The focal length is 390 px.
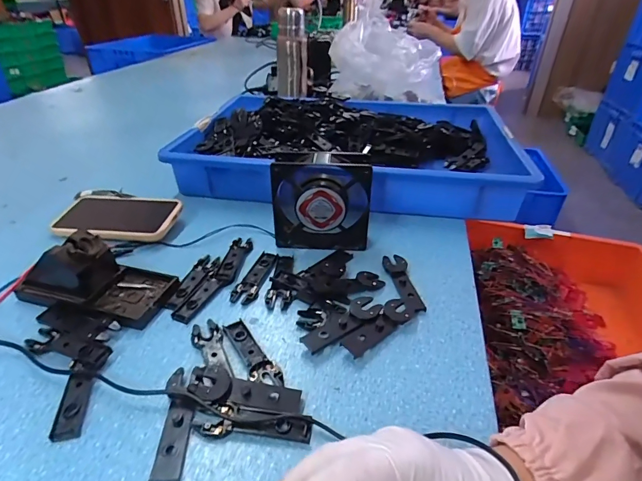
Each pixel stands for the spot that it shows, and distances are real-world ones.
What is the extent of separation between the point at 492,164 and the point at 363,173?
367 mm

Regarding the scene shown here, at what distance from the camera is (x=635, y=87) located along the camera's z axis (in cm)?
211.9

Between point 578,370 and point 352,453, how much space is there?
26.34 inches

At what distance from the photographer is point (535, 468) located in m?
0.24

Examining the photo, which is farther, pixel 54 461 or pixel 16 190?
pixel 16 190

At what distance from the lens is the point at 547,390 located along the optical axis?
633 mm

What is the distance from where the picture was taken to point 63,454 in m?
0.29

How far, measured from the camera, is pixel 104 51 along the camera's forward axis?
1.79m

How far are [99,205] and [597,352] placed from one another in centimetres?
90.2

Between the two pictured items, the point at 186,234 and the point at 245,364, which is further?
the point at 186,234

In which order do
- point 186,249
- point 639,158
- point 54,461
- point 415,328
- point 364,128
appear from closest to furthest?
1. point 54,461
2. point 415,328
3. point 186,249
4. point 364,128
5. point 639,158

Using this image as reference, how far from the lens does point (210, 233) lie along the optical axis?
528 mm

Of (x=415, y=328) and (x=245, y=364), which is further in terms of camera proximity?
(x=415, y=328)

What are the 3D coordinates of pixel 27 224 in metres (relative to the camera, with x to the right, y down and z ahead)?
(-0.423, -0.023, 0.556)

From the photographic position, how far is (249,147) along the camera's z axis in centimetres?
61.9

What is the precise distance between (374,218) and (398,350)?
0.24 metres

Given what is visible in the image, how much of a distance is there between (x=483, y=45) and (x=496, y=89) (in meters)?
0.23

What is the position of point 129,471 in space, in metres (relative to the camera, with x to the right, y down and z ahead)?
(-0.138, 0.167, 0.278)

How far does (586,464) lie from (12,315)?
517 mm

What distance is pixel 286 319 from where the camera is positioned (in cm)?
40.2

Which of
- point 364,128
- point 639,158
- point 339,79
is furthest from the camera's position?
point 639,158

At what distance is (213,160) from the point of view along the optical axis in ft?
1.84

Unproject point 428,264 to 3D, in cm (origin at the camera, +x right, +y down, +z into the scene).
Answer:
(13.6, 3.1, 48.5)
